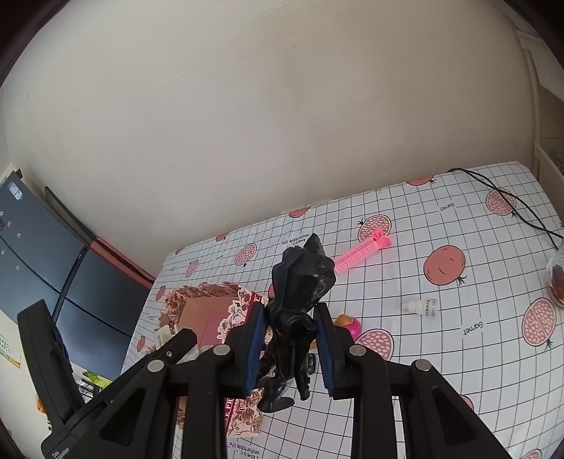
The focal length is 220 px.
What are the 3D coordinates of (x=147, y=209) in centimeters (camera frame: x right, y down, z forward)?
(-58.3, -10.1, 82.9)

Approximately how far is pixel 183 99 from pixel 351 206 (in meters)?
0.468

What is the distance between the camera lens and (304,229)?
1.592ft

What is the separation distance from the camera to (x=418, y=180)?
0.378 m

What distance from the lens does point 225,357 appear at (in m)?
0.071

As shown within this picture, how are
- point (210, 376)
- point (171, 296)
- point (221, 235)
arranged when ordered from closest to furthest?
point (210, 376), point (171, 296), point (221, 235)

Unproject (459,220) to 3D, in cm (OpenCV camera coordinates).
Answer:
(29.1, -2.3, 27.7)

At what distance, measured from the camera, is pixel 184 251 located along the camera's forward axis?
32.33 inches

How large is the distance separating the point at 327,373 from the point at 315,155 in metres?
0.479

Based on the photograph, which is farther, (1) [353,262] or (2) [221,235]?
(2) [221,235]

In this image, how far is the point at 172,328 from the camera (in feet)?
1.299

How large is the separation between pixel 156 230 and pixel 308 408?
1.003 metres

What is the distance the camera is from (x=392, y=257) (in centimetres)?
32.0

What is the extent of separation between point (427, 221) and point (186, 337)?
382 mm

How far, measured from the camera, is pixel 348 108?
0.380 metres

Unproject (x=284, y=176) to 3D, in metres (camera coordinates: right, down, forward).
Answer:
(0.005, -0.136, 0.558)

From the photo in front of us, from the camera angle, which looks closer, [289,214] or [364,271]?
[364,271]

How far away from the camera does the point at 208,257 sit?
67.0cm

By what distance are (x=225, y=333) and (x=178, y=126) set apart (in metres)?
0.512

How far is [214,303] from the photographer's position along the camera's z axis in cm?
42.3

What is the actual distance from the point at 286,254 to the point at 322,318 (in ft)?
0.127

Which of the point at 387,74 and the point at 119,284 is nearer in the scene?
the point at 387,74

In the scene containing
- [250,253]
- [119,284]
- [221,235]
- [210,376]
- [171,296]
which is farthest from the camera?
[119,284]
